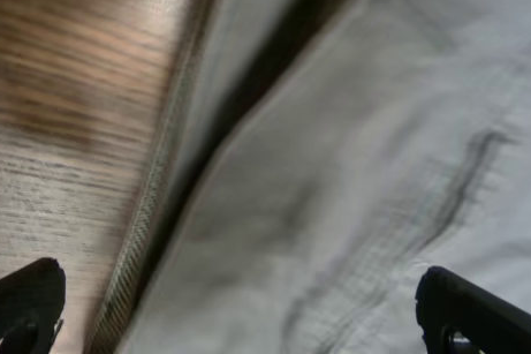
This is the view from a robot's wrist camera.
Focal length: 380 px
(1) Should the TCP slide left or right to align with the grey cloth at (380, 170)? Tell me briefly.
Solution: Right, that's it.
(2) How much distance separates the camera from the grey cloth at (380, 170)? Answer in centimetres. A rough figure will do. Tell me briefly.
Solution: Depth: 16 centimeters.
